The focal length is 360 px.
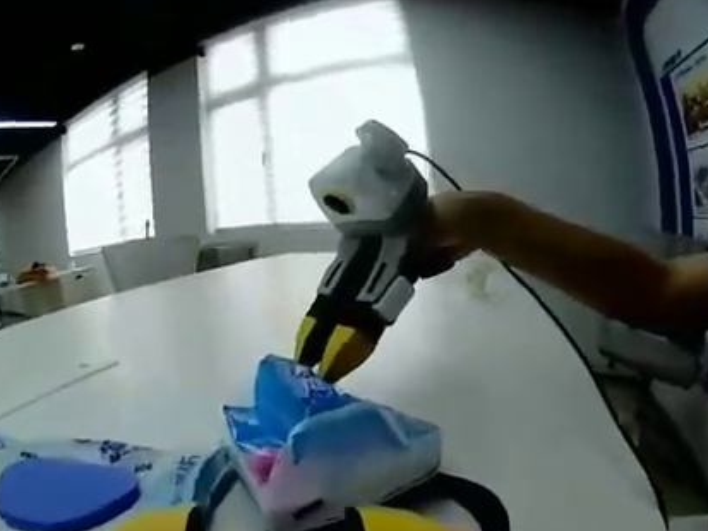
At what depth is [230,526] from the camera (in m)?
0.15

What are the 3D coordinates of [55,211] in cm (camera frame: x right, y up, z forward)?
(-381.5, 95.3, 359.3)

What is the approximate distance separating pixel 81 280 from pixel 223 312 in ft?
9.70

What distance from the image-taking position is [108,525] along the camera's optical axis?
119 millimetres

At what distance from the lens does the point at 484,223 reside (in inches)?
11.81

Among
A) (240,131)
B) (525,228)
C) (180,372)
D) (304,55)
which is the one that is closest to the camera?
(525,228)

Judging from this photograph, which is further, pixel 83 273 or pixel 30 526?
pixel 83 273

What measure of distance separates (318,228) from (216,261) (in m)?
0.72

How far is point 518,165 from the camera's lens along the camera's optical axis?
6.641 ft

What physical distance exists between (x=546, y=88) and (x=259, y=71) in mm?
2044

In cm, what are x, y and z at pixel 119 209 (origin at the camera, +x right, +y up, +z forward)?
(-238.4, 69.7, 320.8)

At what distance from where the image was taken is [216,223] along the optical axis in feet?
9.26

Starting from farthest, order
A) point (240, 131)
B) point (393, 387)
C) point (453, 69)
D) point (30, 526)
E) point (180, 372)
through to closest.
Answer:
point (240, 131), point (453, 69), point (180, 372), point (393, 387), point (30, 526)

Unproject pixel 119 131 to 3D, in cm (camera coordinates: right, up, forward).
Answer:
(-236.0, 158.5, 311.2)

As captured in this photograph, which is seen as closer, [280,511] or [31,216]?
[280,511]

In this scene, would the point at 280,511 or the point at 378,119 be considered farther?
the point at 378,119

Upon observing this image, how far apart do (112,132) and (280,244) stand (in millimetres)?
2483

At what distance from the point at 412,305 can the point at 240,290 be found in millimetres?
449

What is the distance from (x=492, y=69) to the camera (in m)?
1.99

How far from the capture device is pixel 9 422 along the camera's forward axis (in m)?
0.21

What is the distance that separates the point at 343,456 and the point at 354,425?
0.050ft

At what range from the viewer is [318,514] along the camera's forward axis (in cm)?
13.3

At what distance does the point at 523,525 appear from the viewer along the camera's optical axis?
0.482 feet
